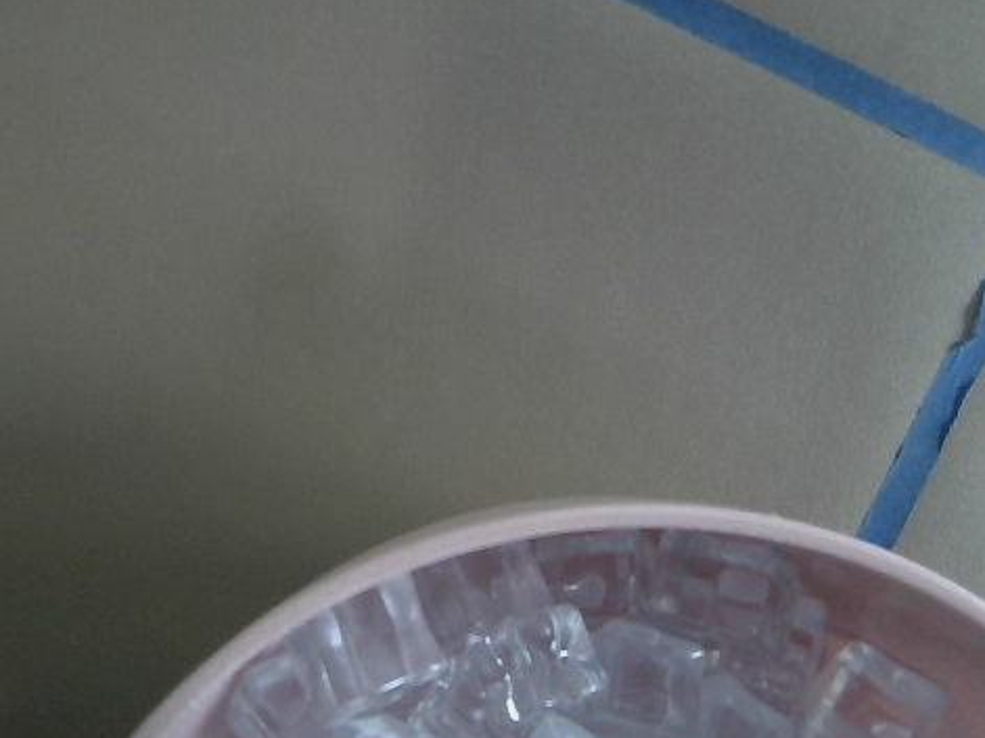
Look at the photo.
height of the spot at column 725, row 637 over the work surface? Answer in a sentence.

Measured up from the work surface, the spot at column 725, row 637 is at 0.046 meters.

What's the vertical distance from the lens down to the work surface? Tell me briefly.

The camera is 0.239 meters above the work surface.

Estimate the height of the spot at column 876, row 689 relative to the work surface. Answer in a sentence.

The spot at column 876, row 689 is 0.046 meters above the work surface.

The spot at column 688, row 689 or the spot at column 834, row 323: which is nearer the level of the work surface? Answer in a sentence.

Of the spot at column 688, row 689 and the spot at column 834, row 323, the spot at column 834, row 323 is lower.

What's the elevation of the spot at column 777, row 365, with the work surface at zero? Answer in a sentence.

The spot at column 777, row 365 is 0.000 meters above the work surface.

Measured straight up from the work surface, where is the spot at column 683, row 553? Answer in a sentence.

Measured up from the work surface, the spot at column 683, row 553 is at 0.044 meters.

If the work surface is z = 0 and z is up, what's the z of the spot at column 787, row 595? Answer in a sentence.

Measured up from the work surface, the spot at column 787, row 595 is at 0.047 meters.

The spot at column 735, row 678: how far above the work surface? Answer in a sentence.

Measured up from the work surface, the spot at column 735, row 678 is at 0.047 meters.

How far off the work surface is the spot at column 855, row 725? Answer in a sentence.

Measured up from the work surface, the spot at column 855, row 725 is at 0.046 meters.

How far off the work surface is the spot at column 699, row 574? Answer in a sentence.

Relative to the work surface, the height of the spot at column 699, row 574 is 0.045 meters.

